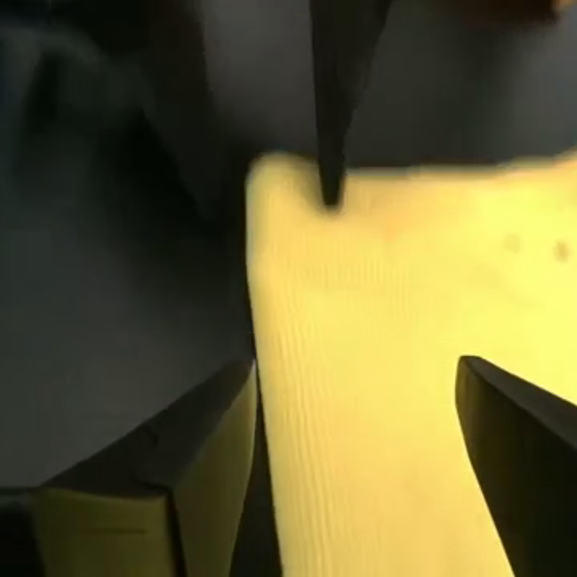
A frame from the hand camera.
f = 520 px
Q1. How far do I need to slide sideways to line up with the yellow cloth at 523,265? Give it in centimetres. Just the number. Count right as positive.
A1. +7.1

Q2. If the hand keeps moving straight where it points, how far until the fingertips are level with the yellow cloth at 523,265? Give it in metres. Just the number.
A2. 0.095

